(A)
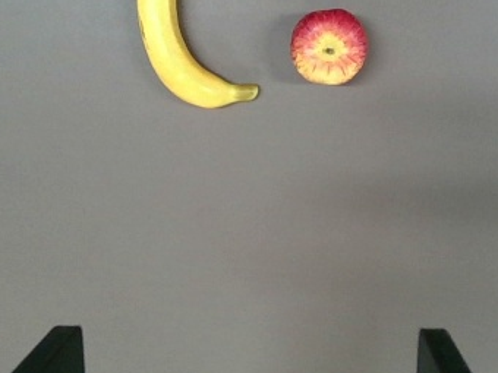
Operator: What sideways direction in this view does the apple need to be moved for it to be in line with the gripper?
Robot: left
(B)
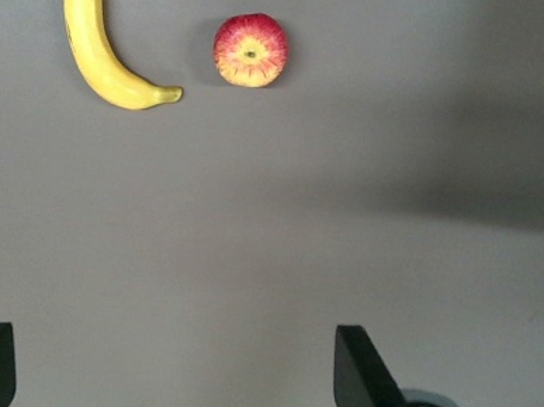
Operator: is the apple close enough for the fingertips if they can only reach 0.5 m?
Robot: yes
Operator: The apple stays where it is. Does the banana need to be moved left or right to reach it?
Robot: right
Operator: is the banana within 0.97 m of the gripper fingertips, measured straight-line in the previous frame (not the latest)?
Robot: yes
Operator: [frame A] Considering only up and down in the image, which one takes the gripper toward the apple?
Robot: up
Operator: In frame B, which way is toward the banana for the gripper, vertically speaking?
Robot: up
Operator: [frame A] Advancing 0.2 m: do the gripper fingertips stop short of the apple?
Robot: yes
